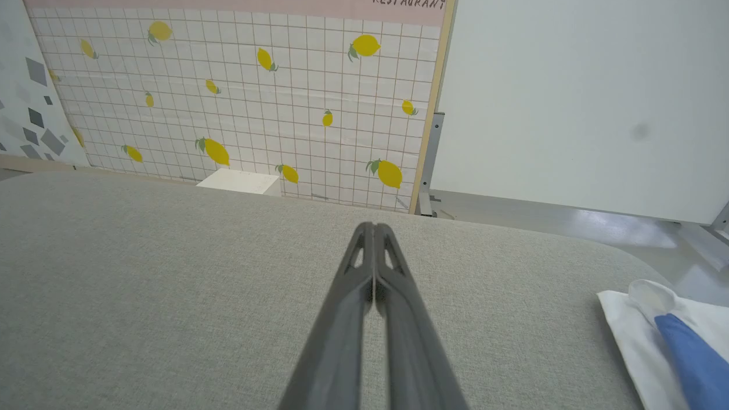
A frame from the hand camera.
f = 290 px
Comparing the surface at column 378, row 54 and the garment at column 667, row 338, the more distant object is the surface at column 378, row 54.
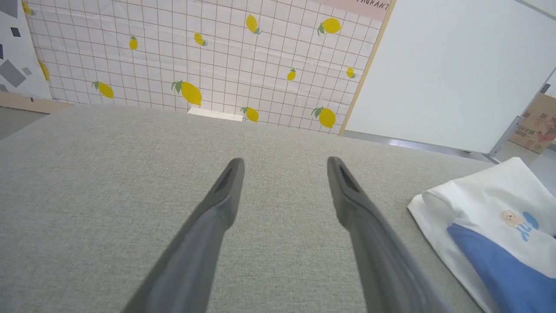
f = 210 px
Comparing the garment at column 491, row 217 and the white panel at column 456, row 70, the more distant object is the white panel.
